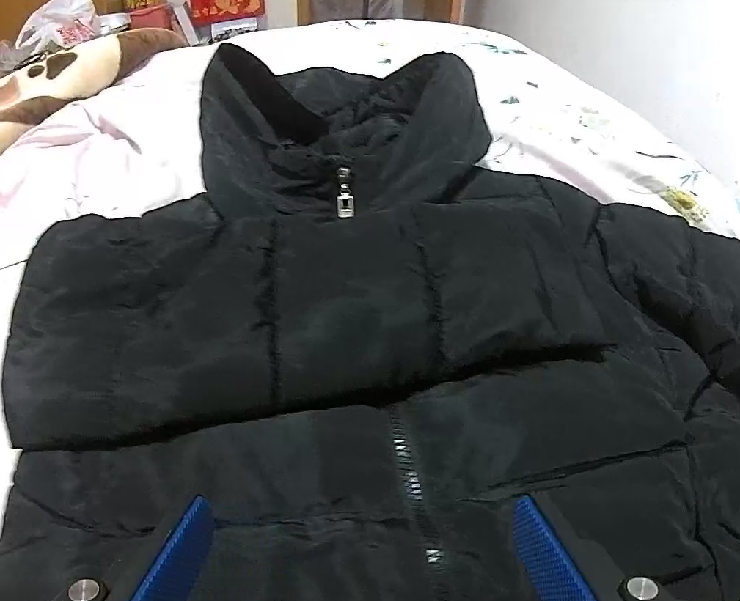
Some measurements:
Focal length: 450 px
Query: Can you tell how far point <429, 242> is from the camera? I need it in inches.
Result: 11.7 inches, roughly.
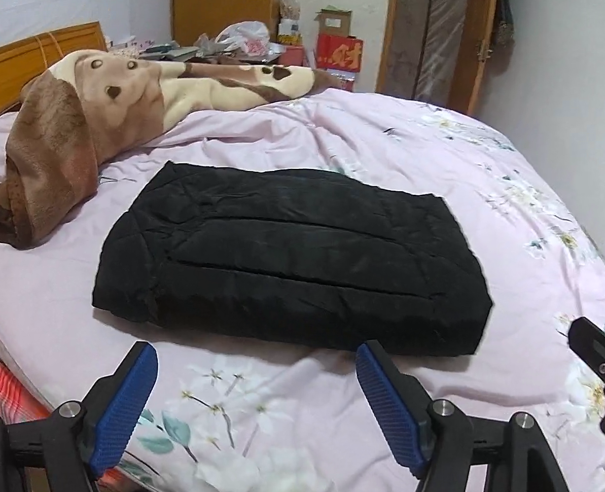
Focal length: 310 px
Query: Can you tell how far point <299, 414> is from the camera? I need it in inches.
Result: 11.3 inches, roughly.
